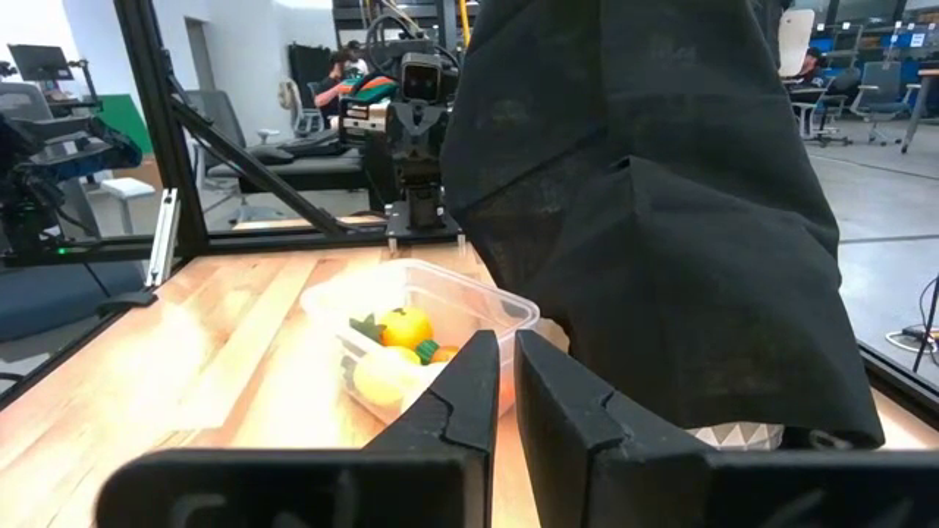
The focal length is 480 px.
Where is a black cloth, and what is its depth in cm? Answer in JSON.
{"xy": [637, 203], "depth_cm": 28.1}
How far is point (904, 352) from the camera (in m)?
1.69
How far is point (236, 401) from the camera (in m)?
0.41
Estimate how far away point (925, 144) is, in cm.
445.2
